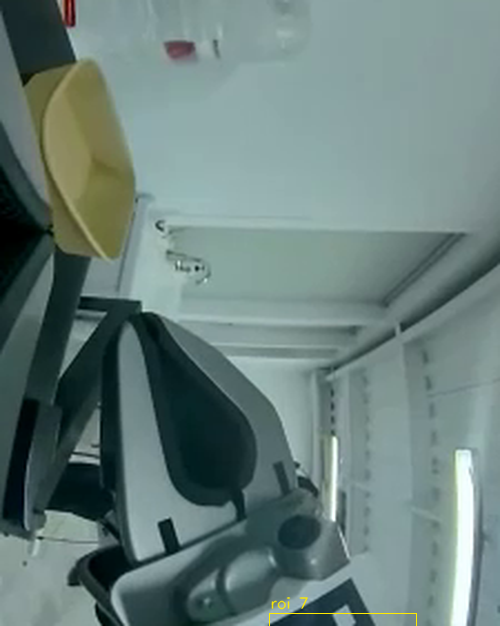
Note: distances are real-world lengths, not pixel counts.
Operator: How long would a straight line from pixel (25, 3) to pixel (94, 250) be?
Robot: The distance is about 20 cm.
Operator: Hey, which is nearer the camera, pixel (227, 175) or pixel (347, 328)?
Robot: Pixel (227, 175) is in front.
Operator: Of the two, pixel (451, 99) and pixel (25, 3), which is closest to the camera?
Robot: Pixel (25, 3), it seems.
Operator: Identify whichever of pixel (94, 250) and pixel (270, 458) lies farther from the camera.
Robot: Pixel (94, 250) is farther.
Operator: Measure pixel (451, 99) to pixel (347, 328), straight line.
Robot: Approximately 339 cm.
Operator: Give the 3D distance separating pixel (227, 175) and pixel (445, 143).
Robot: roughly 83 cm
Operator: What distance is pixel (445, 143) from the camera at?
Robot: It's roughly 103 cm from the lens.
